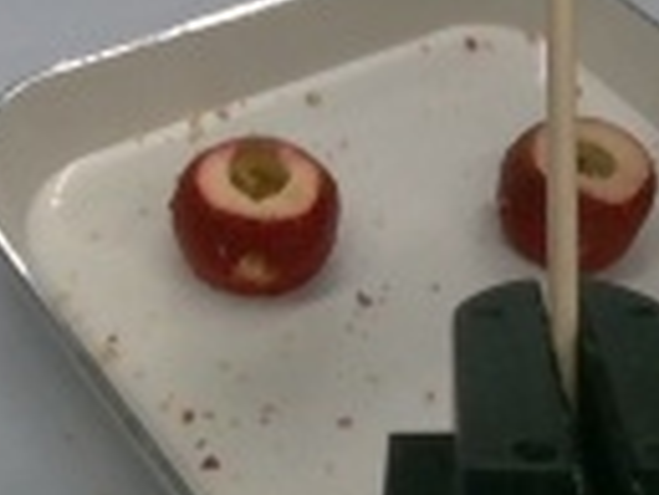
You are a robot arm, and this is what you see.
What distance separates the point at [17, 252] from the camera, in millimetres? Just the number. 201
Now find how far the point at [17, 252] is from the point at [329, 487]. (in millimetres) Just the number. 71
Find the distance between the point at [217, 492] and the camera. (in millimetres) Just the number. 173
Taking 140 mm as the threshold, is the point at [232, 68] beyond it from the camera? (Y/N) Y
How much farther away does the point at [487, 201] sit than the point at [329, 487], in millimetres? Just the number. 49
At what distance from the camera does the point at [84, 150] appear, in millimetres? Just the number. 221
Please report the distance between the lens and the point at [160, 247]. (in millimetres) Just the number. 207
